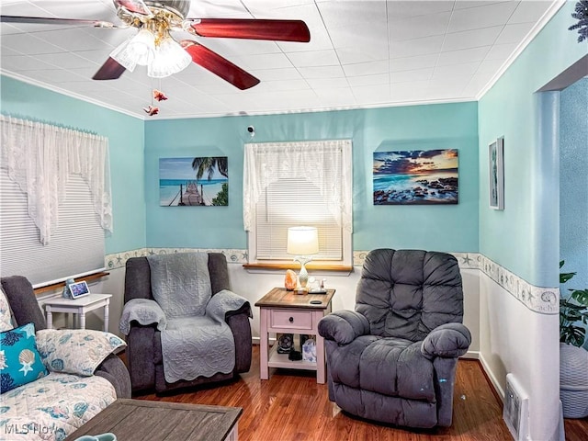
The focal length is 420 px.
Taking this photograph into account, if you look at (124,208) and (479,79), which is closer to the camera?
(479,79)

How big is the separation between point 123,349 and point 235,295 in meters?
1.36

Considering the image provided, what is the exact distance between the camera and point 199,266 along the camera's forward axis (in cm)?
396

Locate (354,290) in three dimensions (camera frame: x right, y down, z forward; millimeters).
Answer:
(592, 692, 4160)

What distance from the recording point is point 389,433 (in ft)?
8.92

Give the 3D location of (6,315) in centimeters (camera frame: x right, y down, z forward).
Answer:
(-171, 57, 252)

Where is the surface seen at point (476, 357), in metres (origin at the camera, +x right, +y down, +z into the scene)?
(1.69, 1.28, 3.93)

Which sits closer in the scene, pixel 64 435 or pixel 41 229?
pixel 64 435

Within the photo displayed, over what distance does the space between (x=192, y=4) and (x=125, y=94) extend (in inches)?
74.6

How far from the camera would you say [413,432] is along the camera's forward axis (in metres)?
2.72

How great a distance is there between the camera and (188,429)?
1.86 meters

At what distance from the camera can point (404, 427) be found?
2.77 meters

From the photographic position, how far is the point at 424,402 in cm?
266

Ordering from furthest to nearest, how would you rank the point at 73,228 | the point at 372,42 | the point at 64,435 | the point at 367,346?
the point at 73,228
the point at 367,346
the point at 372,42
the point at 64,435

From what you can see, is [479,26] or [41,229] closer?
[479,26]

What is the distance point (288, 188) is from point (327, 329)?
5.80 ft

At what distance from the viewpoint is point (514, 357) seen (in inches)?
109

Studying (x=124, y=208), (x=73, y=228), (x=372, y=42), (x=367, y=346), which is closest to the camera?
(x=372, y=42)

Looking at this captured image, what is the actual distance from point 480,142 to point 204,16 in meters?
2.74

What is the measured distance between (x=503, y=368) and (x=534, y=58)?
210 centimetres

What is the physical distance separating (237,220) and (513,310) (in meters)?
2.70

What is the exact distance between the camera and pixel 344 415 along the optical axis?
2932 mm

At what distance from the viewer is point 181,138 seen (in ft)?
14.9
